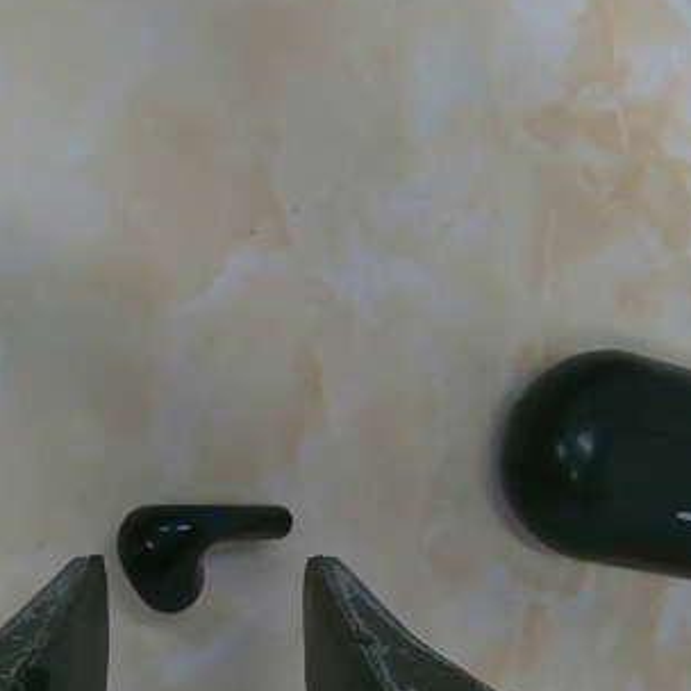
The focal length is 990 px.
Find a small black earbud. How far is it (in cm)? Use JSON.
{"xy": [169, 535], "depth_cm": 16.4}
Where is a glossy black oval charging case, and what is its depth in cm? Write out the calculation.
Location: (655, 462)
Opposite edges: (639, 566), (674, 367)
Size in pixels = sqrt((674 - 639)^2 + (566 - 367)^2) = 202 px
True size: about 3.7 cm
Depth = focal length * true size / size in pixels = 990 * 3.7 / 202 = 18.1 cm
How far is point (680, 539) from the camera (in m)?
0.18
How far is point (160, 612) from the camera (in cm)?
16.7
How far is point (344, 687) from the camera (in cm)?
10.1
